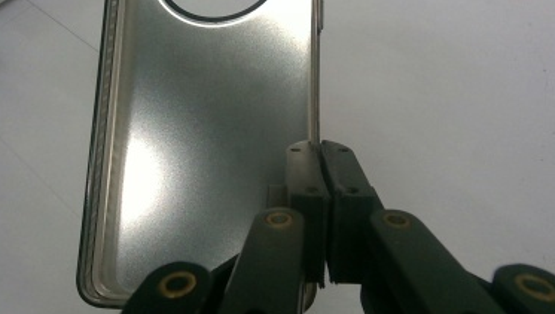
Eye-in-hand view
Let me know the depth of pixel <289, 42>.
Approximately 11.8 cm
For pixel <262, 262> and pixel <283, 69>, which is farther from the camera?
Pixel <283, 69>
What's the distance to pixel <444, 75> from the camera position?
Approximately 22.6 cm
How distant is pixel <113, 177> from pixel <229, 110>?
Approximately 4.3 cm
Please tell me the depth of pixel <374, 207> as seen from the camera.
Approximately 7.6 cm
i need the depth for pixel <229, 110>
Approximately 11.4 cm
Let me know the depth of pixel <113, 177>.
Approximately 10.2 cm
